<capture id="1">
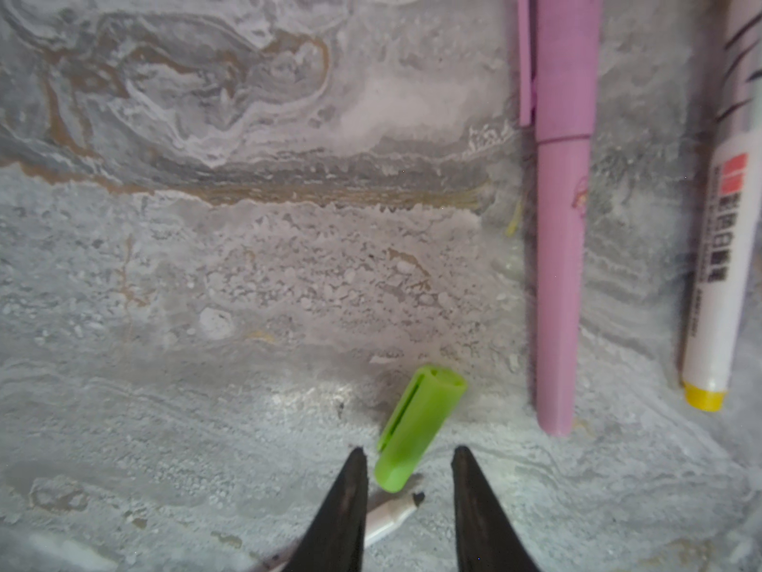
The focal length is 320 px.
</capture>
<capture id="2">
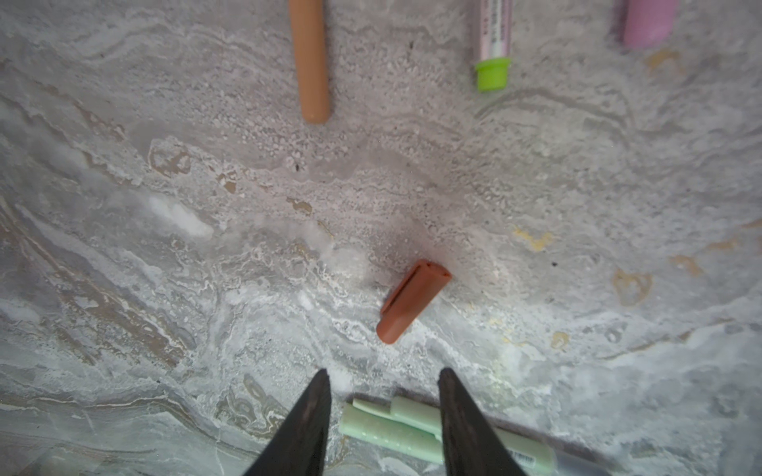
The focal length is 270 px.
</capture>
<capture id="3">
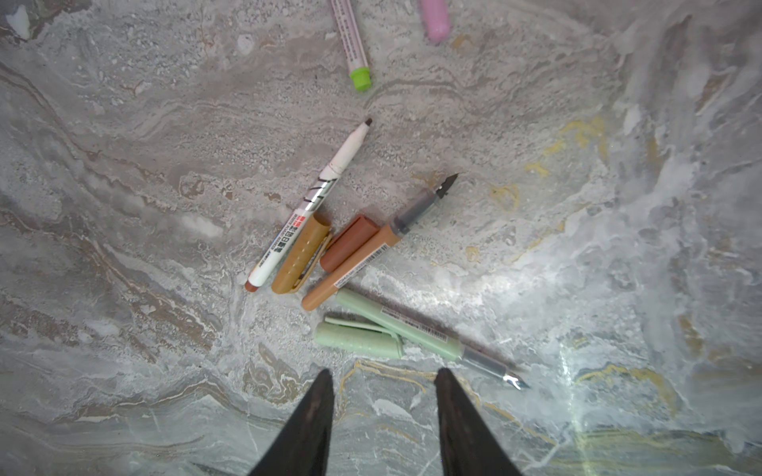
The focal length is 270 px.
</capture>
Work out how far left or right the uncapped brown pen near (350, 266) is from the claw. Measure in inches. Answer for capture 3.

left 0.7 in

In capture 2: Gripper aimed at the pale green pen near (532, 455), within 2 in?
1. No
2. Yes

1

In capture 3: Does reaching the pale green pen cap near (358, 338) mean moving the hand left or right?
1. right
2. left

2

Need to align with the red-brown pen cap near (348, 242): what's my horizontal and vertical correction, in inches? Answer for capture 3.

left 0.7 in, then up 0.5 in

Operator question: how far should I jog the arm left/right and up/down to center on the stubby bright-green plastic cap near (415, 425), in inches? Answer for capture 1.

right 0.1 in, then up 0.3 in

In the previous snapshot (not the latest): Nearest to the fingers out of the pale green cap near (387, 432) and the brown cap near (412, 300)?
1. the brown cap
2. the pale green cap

1

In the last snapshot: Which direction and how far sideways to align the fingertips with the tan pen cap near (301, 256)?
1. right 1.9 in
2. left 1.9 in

2

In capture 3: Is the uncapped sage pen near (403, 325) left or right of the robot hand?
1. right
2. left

1

